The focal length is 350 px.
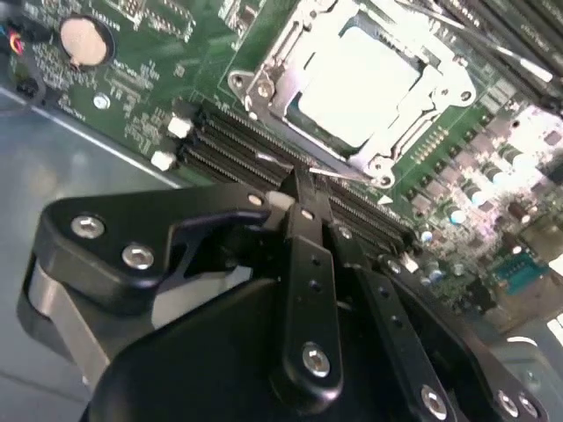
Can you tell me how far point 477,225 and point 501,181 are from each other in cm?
3.4

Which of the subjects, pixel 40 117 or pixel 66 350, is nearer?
pixel 66 350

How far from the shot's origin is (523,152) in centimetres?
18.0

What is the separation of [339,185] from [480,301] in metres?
0.12

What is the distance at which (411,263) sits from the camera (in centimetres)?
20.0

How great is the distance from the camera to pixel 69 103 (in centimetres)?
17.5

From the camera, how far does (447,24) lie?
0.489ft

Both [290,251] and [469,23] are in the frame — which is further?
[469,23]

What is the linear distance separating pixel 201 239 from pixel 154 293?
0.03 m

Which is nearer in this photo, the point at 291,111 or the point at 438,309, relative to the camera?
the point at 438,309

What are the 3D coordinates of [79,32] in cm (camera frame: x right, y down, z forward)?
(-8.8, -7.8, 15.2)

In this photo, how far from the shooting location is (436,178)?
18.5cm

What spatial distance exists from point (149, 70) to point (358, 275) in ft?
0.45

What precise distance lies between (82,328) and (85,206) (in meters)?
0.03

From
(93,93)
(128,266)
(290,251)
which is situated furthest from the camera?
(93,93)

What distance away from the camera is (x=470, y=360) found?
87mm

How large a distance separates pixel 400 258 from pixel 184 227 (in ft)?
0.50

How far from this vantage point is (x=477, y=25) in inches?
5.85

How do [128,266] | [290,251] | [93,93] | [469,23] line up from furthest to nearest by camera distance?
1. [93,93]
2. [469,23]
3. [290,251]
4. [128,266]

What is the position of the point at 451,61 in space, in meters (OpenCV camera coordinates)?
(0.078, -0.067, 0.157)

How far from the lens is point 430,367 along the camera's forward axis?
0.241ft

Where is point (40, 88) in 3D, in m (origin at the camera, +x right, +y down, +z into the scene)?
(-0.109, -0.055, 0.157)

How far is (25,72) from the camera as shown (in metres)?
0.17
